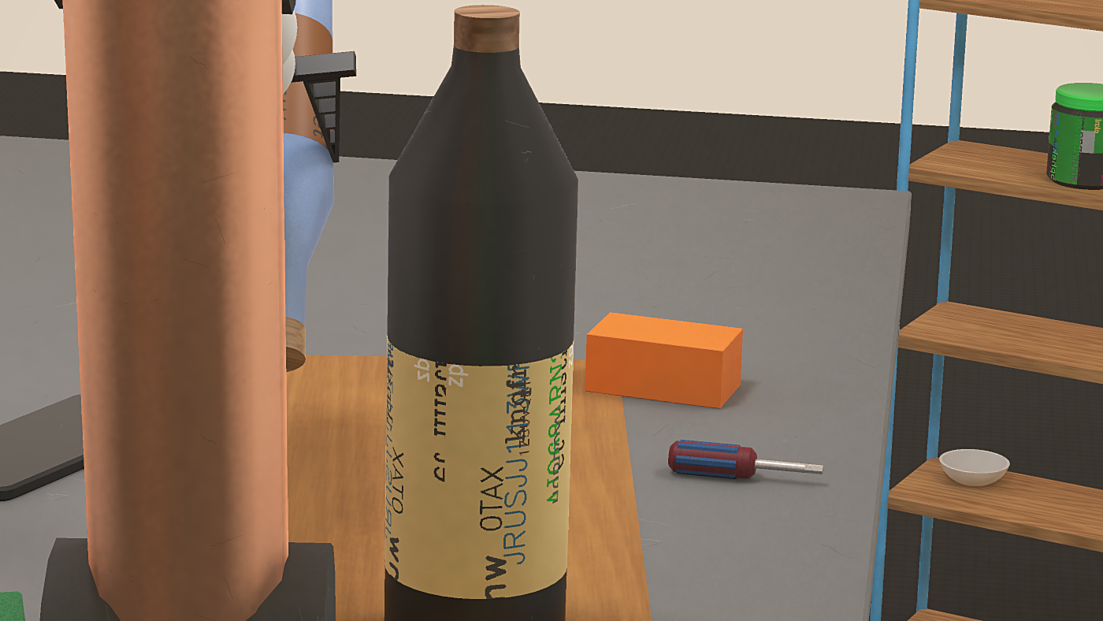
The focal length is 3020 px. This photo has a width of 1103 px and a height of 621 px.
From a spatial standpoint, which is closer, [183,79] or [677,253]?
[183,79]

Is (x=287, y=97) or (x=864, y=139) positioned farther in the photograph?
(x=864, y=139)

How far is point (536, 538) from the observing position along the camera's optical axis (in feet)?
4.651

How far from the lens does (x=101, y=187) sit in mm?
1054

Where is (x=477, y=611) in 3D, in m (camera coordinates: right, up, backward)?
(-0.035, -0.141, -1.417)

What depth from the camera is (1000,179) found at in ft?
10.751

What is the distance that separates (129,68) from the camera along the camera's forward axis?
1.027 meters

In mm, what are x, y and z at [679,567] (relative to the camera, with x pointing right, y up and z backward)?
(67, -133, -1567)

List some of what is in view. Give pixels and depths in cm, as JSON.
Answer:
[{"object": "screwdriver", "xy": [726, 460], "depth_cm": 168.6}, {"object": "bottle", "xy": [480, 344], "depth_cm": 137.8}]

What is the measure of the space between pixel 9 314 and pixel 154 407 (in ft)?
2.934

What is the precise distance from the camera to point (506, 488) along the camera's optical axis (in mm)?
1401

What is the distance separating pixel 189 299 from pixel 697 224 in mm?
1163

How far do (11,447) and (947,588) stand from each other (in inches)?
86.09

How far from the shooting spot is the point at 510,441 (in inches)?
54.91

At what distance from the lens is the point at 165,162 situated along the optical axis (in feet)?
3.413

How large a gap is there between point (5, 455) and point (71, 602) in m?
0.557

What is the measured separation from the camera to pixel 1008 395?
4.427 m

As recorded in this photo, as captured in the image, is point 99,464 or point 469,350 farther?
point 469,350
